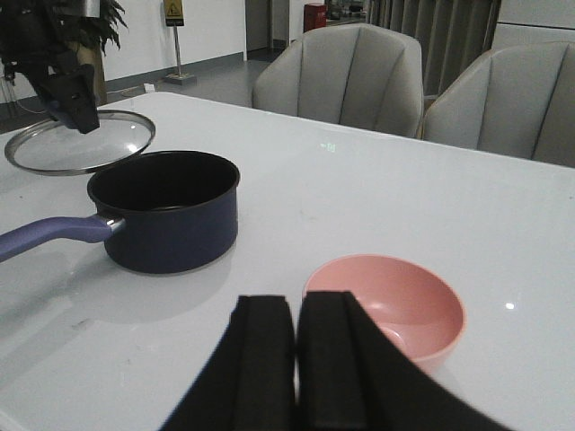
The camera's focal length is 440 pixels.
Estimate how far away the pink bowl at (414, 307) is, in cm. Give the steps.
True size ≈ 12.9 cm
Opposite edges: (335, 259), (456, 340)
Size in the image = √((456 − 335)² + (340 − 259)²) = 146 px
Depth = focal length × true size / size in the image = 440 × 12.9 / 146 = 38.9 cm
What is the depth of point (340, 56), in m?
1.250
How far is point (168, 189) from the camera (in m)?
0.607
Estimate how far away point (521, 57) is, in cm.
103.9
